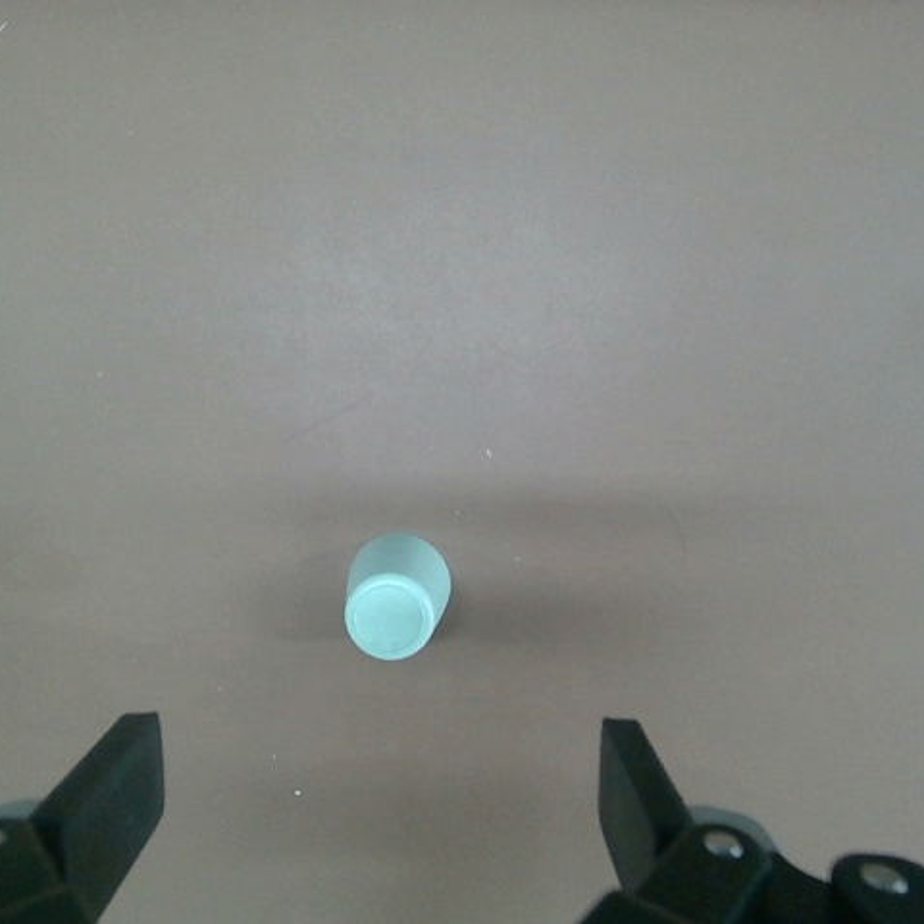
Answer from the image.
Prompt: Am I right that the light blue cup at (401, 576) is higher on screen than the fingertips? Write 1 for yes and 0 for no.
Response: 1.

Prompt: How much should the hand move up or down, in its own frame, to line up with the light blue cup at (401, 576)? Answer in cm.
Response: 4.3 cm down.

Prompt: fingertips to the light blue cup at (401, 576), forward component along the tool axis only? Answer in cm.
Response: Roughly 29.4 cm.

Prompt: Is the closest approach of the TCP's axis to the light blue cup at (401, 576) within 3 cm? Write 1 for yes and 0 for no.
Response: 0

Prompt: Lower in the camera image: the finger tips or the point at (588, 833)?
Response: The point at (588, 833).

